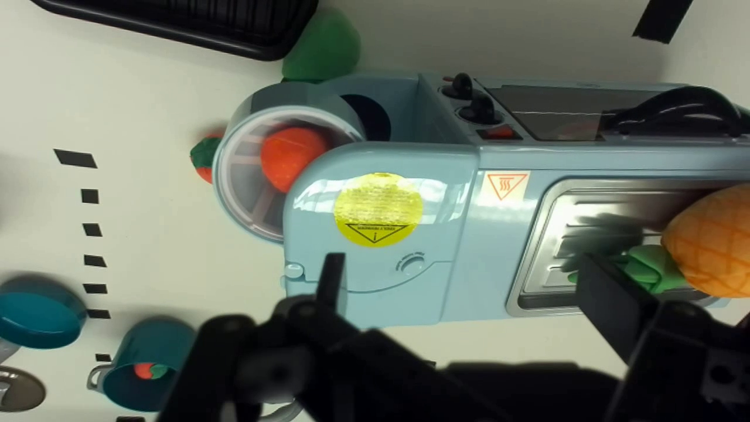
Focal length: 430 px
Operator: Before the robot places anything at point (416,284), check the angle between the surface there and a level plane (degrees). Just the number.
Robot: 1
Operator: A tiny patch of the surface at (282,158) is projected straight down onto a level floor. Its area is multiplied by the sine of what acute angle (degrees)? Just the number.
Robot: 62
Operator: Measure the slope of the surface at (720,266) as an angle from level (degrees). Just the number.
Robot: 67
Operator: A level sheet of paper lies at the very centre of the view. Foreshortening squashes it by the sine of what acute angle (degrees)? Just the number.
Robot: 54
